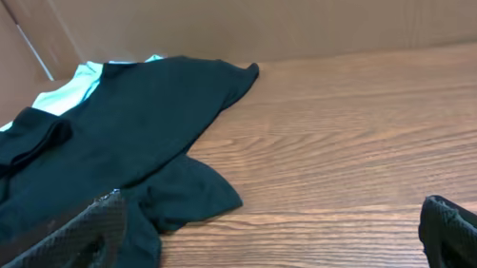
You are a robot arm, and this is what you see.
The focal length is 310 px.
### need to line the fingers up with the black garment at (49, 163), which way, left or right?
left

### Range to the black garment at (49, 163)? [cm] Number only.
32.4

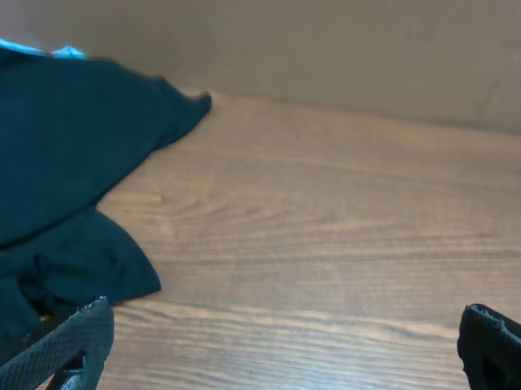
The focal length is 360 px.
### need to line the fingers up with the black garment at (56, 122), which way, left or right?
left

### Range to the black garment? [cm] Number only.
40.8

